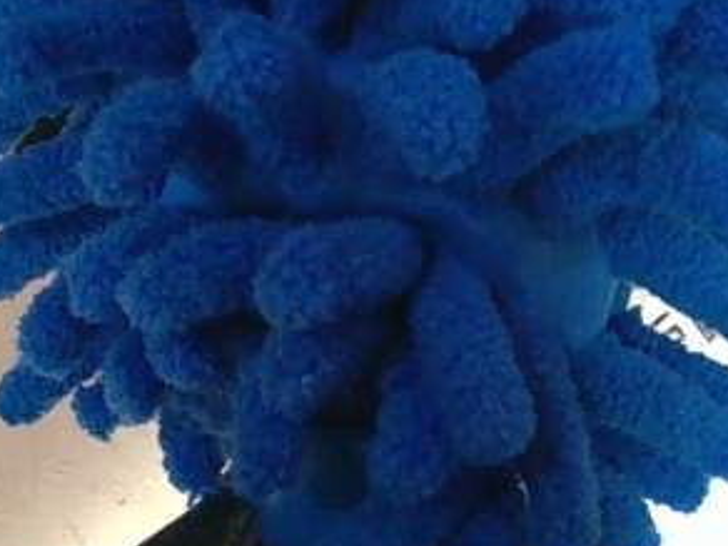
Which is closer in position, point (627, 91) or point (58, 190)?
point (627, 91)

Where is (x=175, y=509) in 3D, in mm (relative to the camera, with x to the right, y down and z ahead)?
(-45, 56, 231)

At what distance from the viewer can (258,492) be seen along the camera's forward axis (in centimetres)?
10.1

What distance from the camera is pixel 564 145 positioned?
9.5 centimetres

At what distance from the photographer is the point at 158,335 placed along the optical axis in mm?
102

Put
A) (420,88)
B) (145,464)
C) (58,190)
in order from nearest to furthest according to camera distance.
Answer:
1. (420,88)
2. (58,190)
3. (145,464)

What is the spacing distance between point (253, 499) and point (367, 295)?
0.026 meters

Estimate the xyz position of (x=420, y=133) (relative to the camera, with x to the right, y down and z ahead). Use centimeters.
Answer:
(0.5, -1.2, 8.9)

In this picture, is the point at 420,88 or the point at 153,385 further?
the point at 153,385

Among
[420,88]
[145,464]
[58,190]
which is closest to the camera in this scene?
[420,88]

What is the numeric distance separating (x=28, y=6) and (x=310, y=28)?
31 mm

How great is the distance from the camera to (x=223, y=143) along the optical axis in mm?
99

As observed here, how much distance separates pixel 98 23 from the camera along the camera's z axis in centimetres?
10.2

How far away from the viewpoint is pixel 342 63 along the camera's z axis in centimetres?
9.7

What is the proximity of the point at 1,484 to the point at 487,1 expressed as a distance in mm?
192

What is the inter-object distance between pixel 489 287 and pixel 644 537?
0.125ft

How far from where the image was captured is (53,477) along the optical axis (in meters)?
0.234

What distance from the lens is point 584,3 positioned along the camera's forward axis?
9.3 centimetres

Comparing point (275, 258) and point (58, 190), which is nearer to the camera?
point (275, 258)

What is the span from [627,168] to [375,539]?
45mm

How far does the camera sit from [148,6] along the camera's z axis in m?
0.103

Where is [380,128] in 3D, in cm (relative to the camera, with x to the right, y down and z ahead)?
(0.2, -1.4, 9.3)
